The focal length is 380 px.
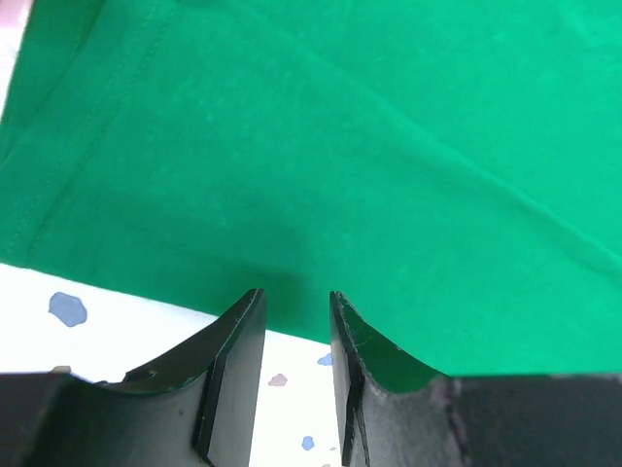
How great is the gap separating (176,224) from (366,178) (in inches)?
3.42

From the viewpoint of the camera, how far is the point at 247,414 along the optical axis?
0.106 metres

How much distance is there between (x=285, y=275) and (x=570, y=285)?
0.183m

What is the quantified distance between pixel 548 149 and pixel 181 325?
21.2 cm

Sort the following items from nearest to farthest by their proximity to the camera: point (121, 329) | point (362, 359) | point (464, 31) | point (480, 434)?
point (480, 434) < point (362, 359) < point (121, 329) < point (464, 31)

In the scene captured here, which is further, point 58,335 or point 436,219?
point 436,219

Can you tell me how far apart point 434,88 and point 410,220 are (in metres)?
0.064

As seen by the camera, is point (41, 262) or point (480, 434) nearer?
point (480, 434)

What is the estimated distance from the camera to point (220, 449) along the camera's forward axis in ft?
0.245

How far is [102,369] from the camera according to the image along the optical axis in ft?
0.522

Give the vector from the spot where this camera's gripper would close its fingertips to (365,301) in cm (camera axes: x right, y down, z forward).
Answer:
(3.2, 0.8, 4.1)

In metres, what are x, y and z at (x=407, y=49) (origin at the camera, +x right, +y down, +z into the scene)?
(0.041, -0.086, 0.172)

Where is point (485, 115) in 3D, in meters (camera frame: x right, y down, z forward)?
(0.085, -0.062, 0.191)

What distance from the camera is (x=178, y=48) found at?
0.470 ft

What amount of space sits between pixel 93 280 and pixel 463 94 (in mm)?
186

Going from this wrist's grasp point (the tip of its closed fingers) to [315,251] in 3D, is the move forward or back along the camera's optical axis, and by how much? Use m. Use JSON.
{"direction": "forward", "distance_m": 0.028}

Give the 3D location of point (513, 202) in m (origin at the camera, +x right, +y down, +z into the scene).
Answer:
(0.108, -0.019, 0.207)

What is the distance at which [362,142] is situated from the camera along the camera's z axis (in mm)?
173

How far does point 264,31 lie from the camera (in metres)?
0.152

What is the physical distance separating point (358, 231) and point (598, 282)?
0.574ft

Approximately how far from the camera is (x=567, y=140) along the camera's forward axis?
211mm

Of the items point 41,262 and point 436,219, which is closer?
point 41,262

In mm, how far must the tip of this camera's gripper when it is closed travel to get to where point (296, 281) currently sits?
28

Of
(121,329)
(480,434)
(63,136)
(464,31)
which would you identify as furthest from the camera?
(464,31)

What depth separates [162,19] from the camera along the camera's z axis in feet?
0.459

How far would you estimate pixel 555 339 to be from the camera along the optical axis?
0.238 metres

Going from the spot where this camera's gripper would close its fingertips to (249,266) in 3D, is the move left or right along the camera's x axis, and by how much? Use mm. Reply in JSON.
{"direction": "left", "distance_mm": 22}
